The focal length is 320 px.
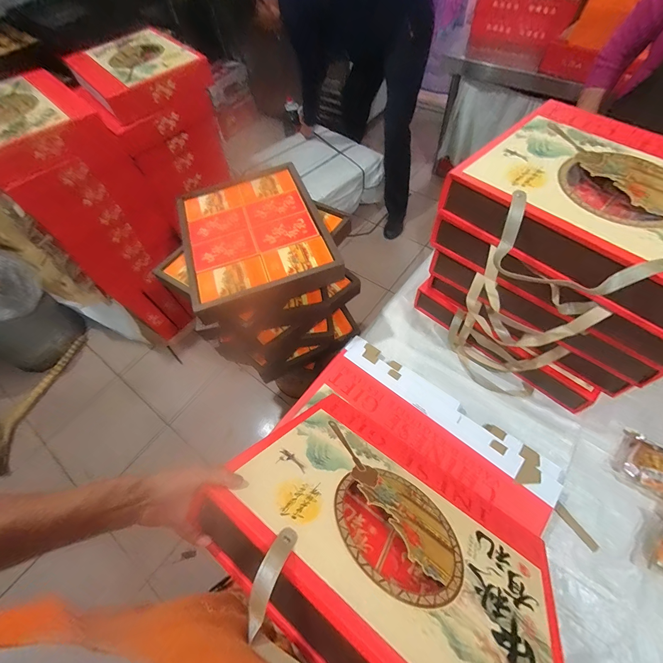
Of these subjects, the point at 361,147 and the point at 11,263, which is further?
the point at 361,147

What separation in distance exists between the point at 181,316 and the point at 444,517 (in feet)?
5.24

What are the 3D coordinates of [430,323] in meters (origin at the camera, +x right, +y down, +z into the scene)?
(0.283, -0.022, 0.912)

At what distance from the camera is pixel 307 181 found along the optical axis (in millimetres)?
1817

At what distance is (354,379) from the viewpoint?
79.3cm

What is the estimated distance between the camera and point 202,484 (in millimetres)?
386

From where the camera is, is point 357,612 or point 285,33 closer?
point 357,612

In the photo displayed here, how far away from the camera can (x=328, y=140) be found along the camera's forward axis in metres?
2.10

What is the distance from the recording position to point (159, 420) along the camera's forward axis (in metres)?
1.62

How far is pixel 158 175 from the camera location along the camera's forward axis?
1.22m

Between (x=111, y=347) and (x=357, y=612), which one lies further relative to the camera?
(x=111, y=347)

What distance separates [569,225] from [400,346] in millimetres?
465

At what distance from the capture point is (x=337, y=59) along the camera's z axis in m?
1.96

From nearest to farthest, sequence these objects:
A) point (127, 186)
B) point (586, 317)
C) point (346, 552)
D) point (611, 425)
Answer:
point (346, 552) → point (586, 317) → point (611, 425) → point (127, 186)

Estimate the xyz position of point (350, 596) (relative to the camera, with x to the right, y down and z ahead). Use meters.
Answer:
(0.021, 0.289, 0.348)

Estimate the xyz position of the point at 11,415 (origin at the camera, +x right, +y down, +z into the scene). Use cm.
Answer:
(-160.7, 42.4, 160.7)

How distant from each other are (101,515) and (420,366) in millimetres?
708

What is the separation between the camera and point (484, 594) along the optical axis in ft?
1.35

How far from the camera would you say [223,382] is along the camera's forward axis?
163.2cm

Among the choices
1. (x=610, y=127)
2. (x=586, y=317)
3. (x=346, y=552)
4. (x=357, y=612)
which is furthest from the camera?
(x=610, y=127)

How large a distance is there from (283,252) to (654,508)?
0.93 metres

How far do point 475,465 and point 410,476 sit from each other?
207mm

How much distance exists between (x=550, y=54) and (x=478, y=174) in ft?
5.45
